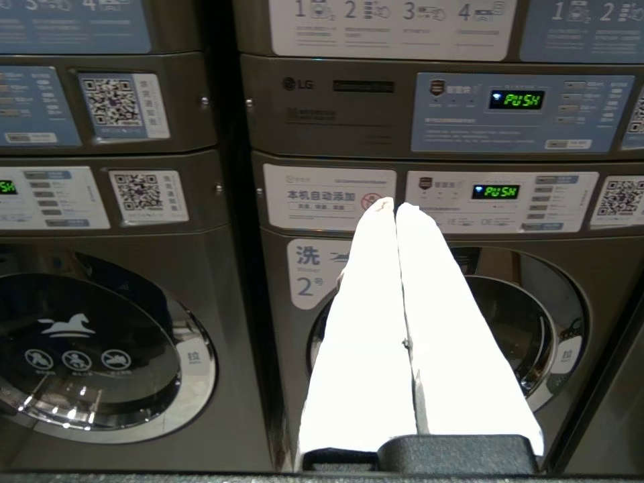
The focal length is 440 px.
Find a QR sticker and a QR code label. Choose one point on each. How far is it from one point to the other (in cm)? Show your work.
QR sticker: pixel (111, 94), depth ≈ 57.0 cm
QR code label: pixel (149, 193), depth ≈ 65.4 cm
Offset across the image ≈ 11.9 cm
Depth offset = 65.4 − 57.0 = 8.4 cm
Total distance = √(offset across the image² + depth offset²) = √(11.9² + 8.4²) = 14.6 cm
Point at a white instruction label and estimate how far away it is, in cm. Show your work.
Location: (361, 29)
Edges: (272, 30), (511, 30)
Size in pixels = 511 − 272 = 239 px
Physical size ≈ 28.4 cm
Depth = focal length × physical size / size in pixels = 440 × 28.4 / 239 = 52.3 cm
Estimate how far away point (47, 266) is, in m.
0.73
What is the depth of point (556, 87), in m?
0.56
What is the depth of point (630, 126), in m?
0.60
